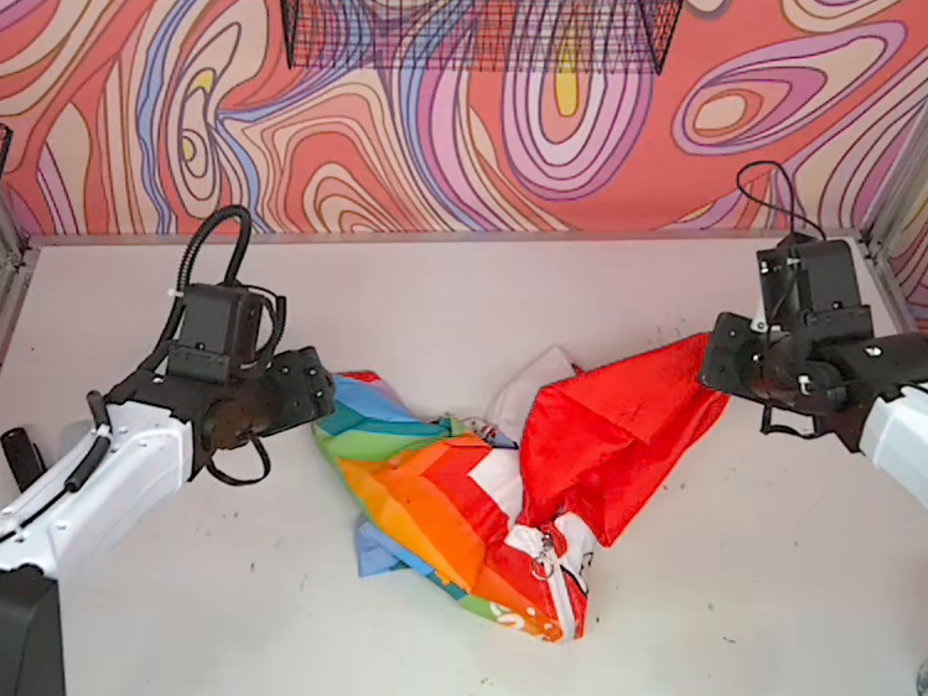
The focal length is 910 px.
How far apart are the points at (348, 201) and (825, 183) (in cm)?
63.8
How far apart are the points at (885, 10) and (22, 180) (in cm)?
106.2
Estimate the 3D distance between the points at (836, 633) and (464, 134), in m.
0.696
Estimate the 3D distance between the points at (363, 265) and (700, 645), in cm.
64.6
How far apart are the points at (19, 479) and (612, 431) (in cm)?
61.5
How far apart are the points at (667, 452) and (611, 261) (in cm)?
40.6
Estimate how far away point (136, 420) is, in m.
0.612
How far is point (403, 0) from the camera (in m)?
1.023
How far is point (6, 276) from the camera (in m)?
1.244
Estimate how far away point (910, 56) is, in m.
1.060
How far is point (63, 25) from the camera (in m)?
1.019
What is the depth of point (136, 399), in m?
0.635
